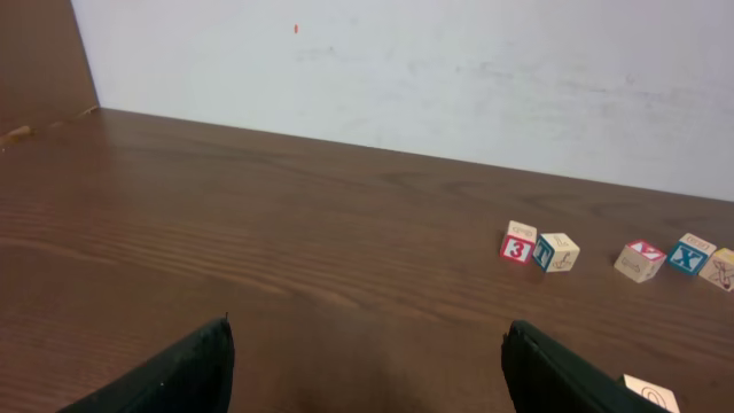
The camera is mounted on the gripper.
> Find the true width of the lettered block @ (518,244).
Close to 0.030 m.
